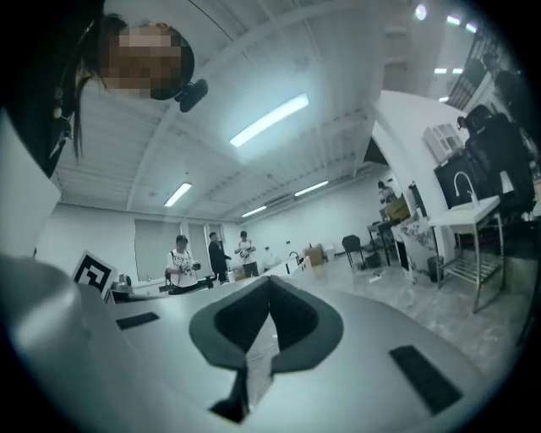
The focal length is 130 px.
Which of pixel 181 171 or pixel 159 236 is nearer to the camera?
pixel 181 171

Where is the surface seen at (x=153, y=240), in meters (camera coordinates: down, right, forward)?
(0.726, -3.219, 2.787)

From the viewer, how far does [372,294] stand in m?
1.27

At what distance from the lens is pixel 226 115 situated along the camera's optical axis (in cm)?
142.9

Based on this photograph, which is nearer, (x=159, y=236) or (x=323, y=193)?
(x=159, y=236)

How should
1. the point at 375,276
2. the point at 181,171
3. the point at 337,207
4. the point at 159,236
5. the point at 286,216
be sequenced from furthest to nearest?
1. the point at 286,216
2. the point at 337,207
3. the point at 159,236
4. the point at 181,171
5. the point at 375,276

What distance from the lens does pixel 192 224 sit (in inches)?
160.92

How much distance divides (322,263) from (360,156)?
11.301 feet

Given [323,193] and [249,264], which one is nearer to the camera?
[249,264]

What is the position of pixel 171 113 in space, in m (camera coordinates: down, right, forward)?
(-1.097, -1.068, 0.959)

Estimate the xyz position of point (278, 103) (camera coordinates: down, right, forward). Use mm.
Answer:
(-1539, 127, 1439)

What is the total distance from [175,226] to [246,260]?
257.7cm

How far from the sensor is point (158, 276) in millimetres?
2543

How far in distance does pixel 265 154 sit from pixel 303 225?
307.0 centimetres

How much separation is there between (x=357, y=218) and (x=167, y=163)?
5295mm

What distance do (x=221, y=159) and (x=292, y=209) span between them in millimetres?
3340

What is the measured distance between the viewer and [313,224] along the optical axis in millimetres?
4515

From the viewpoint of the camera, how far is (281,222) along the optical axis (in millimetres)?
5081

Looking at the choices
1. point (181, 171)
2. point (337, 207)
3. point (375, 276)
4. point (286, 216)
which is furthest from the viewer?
point (286, 216)

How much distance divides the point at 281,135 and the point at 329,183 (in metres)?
2.94

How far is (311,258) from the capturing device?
4.10 meters

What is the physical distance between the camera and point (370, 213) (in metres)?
3.61

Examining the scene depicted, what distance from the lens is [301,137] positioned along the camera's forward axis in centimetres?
217.0
